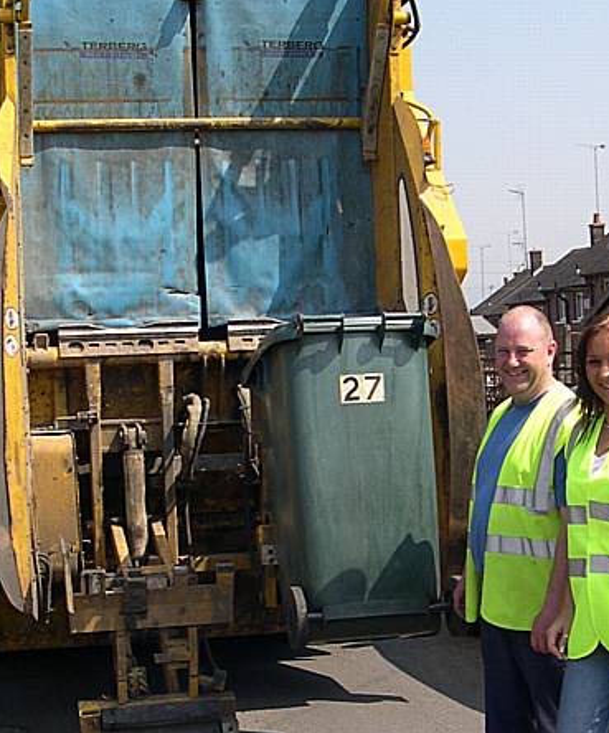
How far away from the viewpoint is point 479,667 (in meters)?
7.80

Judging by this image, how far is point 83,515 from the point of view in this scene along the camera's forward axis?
6.26m

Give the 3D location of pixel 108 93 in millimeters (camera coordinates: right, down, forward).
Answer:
(-935, -1299, 6776)

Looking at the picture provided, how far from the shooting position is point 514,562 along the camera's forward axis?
4625 mm

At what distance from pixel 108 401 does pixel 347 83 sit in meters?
1.96

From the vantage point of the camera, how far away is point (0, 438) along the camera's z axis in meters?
4.99

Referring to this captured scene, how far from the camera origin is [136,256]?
22.2 ft

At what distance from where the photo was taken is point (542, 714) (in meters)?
4.61

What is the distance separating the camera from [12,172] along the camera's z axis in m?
5.59

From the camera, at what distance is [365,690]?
7246mm

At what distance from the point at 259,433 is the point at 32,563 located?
3.97ft

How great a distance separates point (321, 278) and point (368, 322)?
1764 millimetres

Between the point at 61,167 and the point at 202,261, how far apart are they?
79cm

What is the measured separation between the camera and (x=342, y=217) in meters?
6.96

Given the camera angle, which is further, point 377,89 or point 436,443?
point 377,89

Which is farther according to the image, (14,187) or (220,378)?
(220,378)

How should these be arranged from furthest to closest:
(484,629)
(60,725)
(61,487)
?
1. (60,725)
2. (61,487)
3. (484,629)

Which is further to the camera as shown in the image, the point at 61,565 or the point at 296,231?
the point at 296,231

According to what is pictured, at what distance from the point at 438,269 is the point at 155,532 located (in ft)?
5.49

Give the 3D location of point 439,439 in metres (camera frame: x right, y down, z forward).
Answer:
(0.55, 0.30, 5.78)

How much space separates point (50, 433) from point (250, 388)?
2.88 feet

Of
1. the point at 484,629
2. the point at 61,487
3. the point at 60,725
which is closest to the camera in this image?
the point at 484,629

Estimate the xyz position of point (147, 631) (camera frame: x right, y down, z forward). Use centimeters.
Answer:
(-63, 106, 561)
